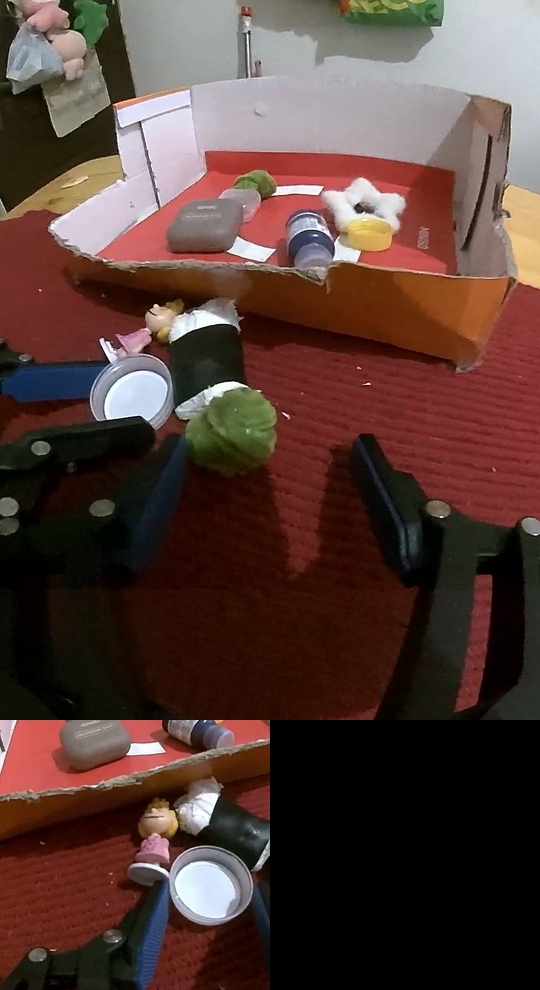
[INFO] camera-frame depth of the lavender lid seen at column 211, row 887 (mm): 125
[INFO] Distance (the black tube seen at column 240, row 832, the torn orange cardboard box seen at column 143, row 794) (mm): 58
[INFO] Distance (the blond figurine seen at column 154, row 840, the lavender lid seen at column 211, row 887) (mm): 37
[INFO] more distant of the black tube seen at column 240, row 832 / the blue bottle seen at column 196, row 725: blue bottle
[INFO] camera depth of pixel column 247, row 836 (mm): 125
